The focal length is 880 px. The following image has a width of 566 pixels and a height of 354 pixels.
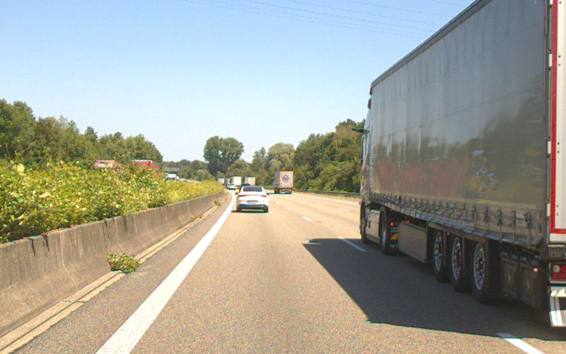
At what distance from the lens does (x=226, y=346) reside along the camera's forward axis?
8.34 meters

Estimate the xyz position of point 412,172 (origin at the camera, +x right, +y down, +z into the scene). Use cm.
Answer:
(245, -7, 1664)

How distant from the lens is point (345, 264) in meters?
17.0

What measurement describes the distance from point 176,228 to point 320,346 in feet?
67.4

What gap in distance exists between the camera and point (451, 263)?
13512mm

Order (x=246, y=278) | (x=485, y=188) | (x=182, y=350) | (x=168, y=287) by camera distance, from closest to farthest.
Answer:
(x=182, y=350), (x=485, y=188), (x=168, y=287), (x=246, y=278)

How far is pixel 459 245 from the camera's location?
43.4 ft

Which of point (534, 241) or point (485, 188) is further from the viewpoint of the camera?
point (485, 188)

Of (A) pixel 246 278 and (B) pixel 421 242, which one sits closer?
(A) pixel 246 278

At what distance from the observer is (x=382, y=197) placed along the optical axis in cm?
2048

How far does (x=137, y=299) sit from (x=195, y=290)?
118cm

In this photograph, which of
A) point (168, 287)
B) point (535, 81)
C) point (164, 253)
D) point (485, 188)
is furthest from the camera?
point (164, 253)

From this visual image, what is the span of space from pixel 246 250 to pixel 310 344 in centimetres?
1196

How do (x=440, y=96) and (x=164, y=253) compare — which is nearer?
(x=440, y=96)

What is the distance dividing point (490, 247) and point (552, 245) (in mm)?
2517

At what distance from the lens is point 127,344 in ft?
27.3

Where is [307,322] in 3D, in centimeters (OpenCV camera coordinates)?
(27, 155, 987)

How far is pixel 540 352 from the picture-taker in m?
8.18

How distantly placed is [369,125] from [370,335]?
15.0m

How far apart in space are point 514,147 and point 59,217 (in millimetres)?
6345

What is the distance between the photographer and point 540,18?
29.9 ft

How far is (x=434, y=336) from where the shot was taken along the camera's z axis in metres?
9.13

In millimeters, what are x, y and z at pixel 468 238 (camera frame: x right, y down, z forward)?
(2653, 841, 12626)
